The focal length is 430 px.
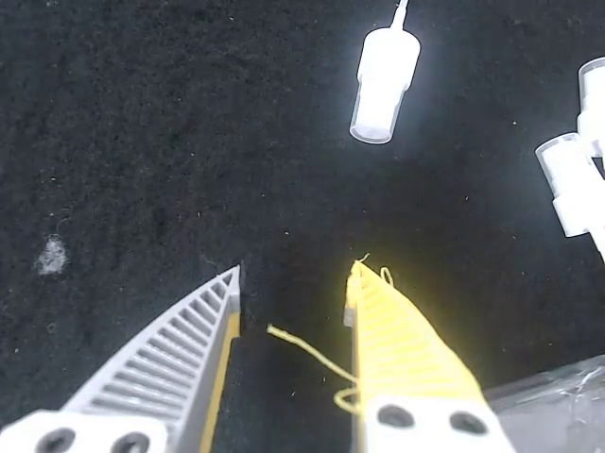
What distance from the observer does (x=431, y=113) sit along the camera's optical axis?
193 mm

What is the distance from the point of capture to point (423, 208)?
18.2 cm

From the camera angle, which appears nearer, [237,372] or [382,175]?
[237,372]

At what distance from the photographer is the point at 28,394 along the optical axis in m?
0.145

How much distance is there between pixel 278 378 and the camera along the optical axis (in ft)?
0.521

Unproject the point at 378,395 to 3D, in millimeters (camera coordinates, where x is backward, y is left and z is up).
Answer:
(-82, -16, -33)

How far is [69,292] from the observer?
0.154 m

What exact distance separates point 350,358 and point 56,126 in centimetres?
14.3

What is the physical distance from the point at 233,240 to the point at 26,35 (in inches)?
4.62

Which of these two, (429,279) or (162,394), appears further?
(429,279)

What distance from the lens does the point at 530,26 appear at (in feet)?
0.697

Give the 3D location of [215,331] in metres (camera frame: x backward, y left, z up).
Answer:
(-0.108, 0.019, -0.028)

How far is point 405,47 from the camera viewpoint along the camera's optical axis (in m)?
0.181

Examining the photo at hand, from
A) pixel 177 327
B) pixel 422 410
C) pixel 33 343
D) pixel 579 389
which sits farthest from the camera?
pixel 579 389

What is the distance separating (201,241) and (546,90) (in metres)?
0.176

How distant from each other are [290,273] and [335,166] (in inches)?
1.93

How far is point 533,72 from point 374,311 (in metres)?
0.163

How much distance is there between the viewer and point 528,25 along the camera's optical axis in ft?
0.697

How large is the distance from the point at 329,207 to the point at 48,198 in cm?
10.7

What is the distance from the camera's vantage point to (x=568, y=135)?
0.635ft

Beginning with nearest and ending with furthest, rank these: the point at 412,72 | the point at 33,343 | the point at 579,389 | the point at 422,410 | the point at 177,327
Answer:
the point at 422,410, the point at 177,327, the point at 33,343, the point at 579,389, the point at 412,72

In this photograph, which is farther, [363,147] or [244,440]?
[363,147]

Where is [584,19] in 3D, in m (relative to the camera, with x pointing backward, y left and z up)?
(-0.220, -0.151, 0.104)
